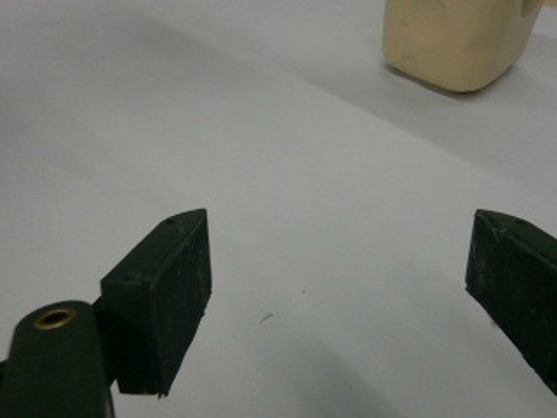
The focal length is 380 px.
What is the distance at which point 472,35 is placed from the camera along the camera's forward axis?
0.687 ft

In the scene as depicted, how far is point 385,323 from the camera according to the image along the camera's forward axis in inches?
5.81

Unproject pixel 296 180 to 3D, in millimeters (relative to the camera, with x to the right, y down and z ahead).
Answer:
(10, -16, 208)

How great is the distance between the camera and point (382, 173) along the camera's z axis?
204 millimetres

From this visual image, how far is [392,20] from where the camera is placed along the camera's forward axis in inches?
9.61

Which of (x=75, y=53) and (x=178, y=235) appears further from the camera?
(x=75, y=53)

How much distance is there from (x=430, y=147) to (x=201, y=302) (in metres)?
0.176

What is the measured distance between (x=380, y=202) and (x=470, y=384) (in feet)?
0.299

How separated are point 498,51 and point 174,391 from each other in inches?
9.79

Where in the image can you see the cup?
(456, 40)

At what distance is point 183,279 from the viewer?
0.078 meters

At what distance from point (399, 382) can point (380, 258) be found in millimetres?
54

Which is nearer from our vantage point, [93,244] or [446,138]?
[93,244]

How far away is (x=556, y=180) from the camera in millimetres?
188

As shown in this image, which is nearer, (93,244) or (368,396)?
(368,396)

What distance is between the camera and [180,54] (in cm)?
32.2

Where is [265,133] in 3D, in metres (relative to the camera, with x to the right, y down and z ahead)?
(-0.008, -0.047, 0.238)

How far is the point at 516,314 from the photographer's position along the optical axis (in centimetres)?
7.7
